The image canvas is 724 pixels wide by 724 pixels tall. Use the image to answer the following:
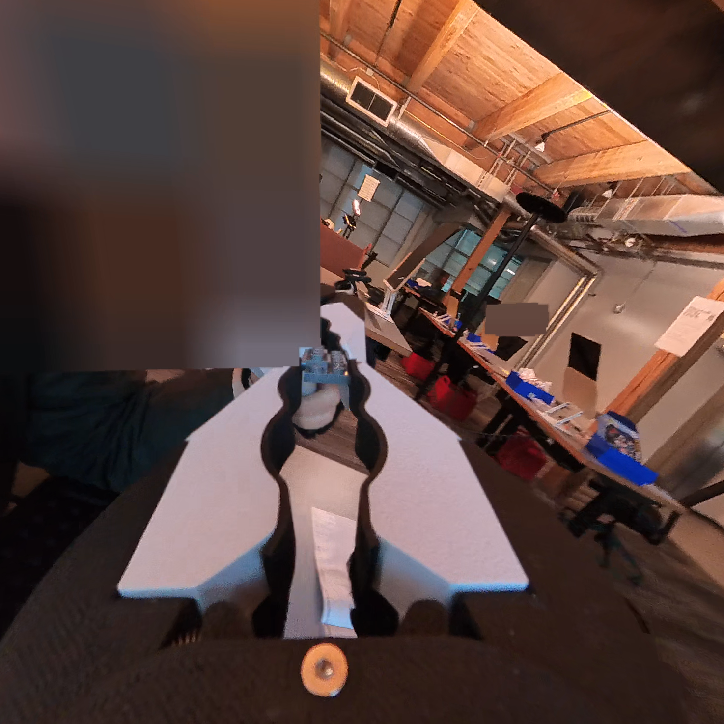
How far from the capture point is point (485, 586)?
0.062m

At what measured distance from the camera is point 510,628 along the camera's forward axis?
5.7 centimetres

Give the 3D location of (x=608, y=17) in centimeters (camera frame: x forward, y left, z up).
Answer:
(241.9, -129.7, 181.2)

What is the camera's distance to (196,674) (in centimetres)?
4.5

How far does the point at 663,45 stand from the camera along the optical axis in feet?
8.165

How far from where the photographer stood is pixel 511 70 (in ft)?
16.598

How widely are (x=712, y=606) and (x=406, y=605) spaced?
467.2cm

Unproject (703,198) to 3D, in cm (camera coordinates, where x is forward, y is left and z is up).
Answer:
(410.9, -313.3, 146.7)

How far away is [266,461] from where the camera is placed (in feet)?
0.282

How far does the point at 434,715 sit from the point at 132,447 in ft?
1.388

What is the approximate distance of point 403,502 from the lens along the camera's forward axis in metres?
0.077

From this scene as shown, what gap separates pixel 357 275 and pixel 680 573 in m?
3.902

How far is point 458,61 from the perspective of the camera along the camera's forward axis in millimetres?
5458

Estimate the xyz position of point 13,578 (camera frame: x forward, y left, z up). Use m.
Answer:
(0.286, 0.286, -0.179)

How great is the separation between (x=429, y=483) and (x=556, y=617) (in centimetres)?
3.1

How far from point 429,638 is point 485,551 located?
0.070 feet

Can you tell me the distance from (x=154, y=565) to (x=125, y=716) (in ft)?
0.076

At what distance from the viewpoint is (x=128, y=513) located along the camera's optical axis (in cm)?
7.0
